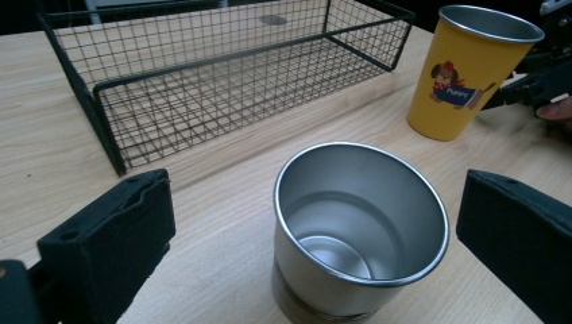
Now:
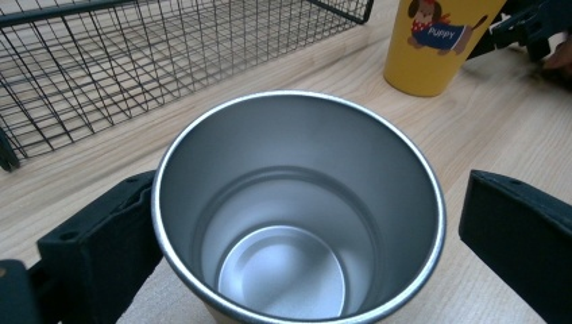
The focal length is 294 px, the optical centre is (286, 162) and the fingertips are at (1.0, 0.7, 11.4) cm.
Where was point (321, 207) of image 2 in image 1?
[359, 225]
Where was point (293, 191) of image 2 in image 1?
[341, 211]
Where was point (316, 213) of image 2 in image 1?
[354, 230]
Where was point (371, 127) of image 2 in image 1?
[403, 169]
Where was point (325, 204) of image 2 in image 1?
[362, 223]
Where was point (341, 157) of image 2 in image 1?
[379, 187]
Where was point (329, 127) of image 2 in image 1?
[373, 166]
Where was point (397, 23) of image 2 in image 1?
[421, 80]
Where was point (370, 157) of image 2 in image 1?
[400, 189]
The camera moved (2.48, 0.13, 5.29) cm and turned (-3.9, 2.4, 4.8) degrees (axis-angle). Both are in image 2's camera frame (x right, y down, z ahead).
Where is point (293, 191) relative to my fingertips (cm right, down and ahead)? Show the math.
Match in image 1: (341, 211)
Lens distortion: small
Corrected for the turn = (341, 211) rotated by (3.9, -2.4, -4.8) degrees = (331, 186)
Disparity in x = 331 − 293 = 38 px
Pixels from centre = 331 − 286 = 45 px
Depth = (focal length × move right − pixels from centre × move ahead) / disparity = (294 × 2.48 − 45 × 5.29) / 38 = (729.12 − 238.05) / 38 = 491.07 / 38 = 12.9 cm
Right of the camera = (x − centre x) × depth / focal length = (293 − 286) × 12.9 / 294 = 0.3 cm
Down from the camera = (y − centre y) × depth / focal length = (191 − 162) × 12.9 / 294 = 1.3 cm
Offset = (right, down, depth) − fingertips = (0.3, 1.3, 12.9) − (1.0, 0.7, 11.4) = (-0.7, 0.6, 1.5) cm
Between the fingers? maybe
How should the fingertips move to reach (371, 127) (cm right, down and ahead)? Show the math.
Match in image 1: (403, 169)
Lens distortion: small
Corrected for the turn = (403, 169) rotated by (3.9, -2.4, -4.8) degrees = (389, 140)
Disparity in x = 389 − 371 = 18 px
Pixels from centre = 389 − 286 = 103 px
Depth = (focal length × move right − pixels from centre × move ahead) / disparity = (294 × 2.48 − 103 × 5.29) / 18 = (729.12 − 544.87) / 18 = 184.25 / 18 = 10.2 cm
Right of the camera = (x − centre x) × depth / focal length = (371 − 286) × 10.2 / 294 = 2.9 cm
Down from the camera = (y − centre y) × depth / focal length = (127 − 162) × 10.2 / 294 = -1.2 cm
Offset = (right, down, depth) − fingertips = (2.9, -1.2, 10.2) − (1.0, 0.7, 11.4) = (1.9, -1.9, -1.2) cm
Between the fingers? no
